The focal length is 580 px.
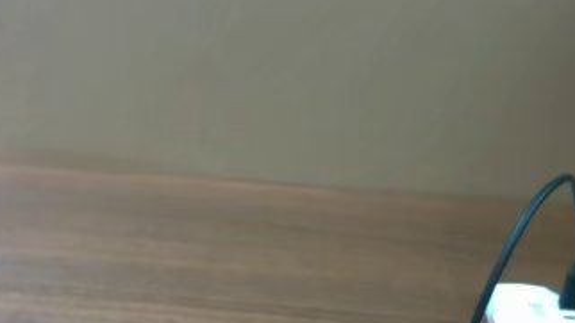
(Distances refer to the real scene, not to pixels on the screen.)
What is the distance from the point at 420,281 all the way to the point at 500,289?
9.0 cm

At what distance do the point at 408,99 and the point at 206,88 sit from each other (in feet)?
0.69

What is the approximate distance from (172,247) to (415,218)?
0.24m

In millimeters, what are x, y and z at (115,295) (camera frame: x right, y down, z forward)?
(-128, 101, 445)

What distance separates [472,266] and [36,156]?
479 millimetres

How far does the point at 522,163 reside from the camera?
2.012 ft

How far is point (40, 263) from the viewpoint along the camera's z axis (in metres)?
0.48

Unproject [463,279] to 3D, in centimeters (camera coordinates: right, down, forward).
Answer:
(14.9, 10.0, 47.1)

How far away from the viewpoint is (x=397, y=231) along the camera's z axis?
1.810 feet

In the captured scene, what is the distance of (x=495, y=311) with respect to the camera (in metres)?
0.35

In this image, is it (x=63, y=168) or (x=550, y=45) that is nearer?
(x=550, y=45)

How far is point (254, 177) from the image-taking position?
65.1 centimetres

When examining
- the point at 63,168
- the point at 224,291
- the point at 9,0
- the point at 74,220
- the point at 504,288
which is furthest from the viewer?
the point at 63,168

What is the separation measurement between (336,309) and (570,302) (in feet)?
0.56

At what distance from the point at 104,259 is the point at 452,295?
287mm

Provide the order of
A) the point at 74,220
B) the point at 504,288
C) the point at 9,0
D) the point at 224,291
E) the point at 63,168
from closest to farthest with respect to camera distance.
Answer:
1. the point at 504,288
2. the point at 224,291
3. the point at 74,220
4. the point at 9,0
5. the point at 63,168

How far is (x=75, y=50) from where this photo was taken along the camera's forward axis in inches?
24.38

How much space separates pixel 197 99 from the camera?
0.62 m

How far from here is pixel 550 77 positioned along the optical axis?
0.57 metres

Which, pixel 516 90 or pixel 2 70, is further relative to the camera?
pixel 2 70

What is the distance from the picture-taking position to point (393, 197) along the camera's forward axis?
622mm

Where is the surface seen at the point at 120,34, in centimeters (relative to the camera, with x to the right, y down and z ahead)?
(-16.3, -12.5, 60.8)

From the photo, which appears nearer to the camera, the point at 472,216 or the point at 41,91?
the point at 472,216
